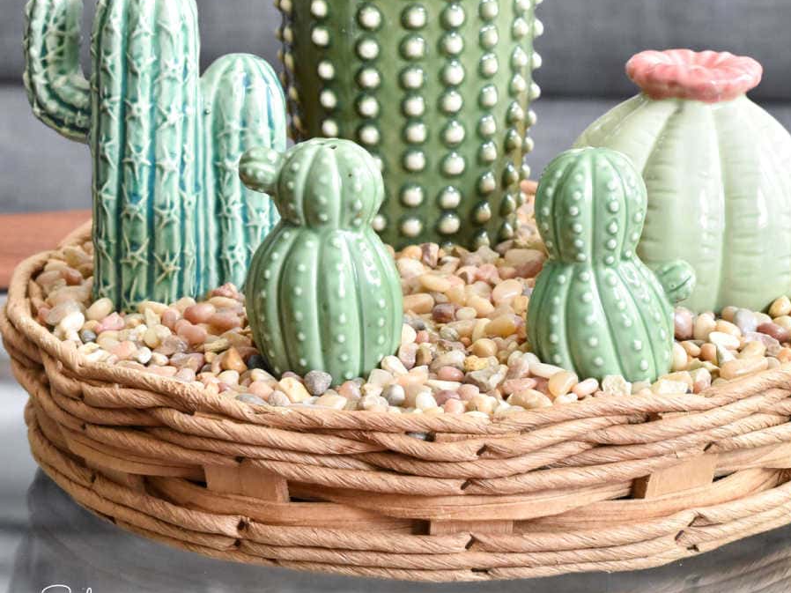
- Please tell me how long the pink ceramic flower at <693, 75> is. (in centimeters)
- I'd guess 4.7 centimeters.
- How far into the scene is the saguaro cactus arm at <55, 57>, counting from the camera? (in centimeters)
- It's roughly 85.3 centimeters from the lens.
